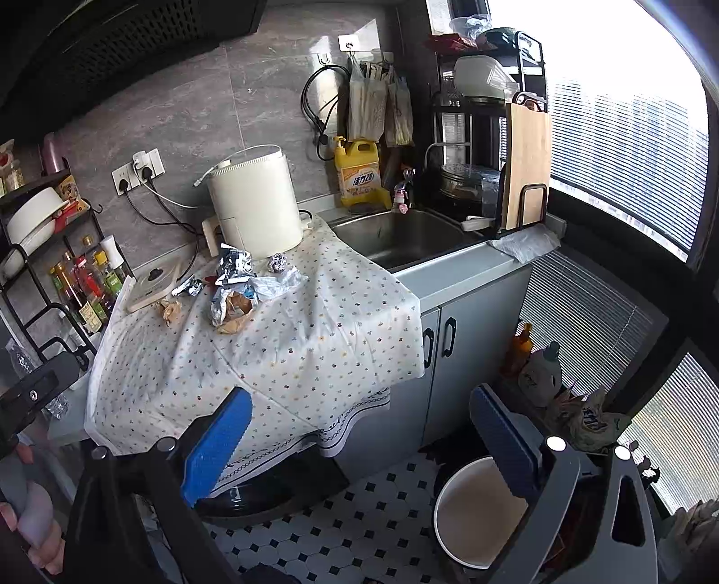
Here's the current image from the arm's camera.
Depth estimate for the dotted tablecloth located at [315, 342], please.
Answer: Seen from the camera, the dotted tablecloth located at [315, 342] lies at a depth of 42.5cm.
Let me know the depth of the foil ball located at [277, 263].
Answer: The camera depth at the foil ball located at [277, 263] is 58.7cm.
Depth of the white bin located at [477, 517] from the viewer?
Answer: The distance from the camera to the white bin located at [477, 517] comes out to 48.5cm.
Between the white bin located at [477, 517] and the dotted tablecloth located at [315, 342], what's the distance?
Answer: Straight-line distance, the white bin located at [477, 517] to the dotted tablecloth located at [315, 342]: 58.4cm.
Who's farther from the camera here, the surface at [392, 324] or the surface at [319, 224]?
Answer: Between the surface at [319, 224] and the surface at [392, 324], the one that lies farther from the camera is the surface at [319, 224].
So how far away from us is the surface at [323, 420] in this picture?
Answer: The distance between the lens and the surface at [323, 420] is 49.2cm.
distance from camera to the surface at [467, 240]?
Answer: Measured from the camera, the surface at [467, 240] is 63.1cm away.
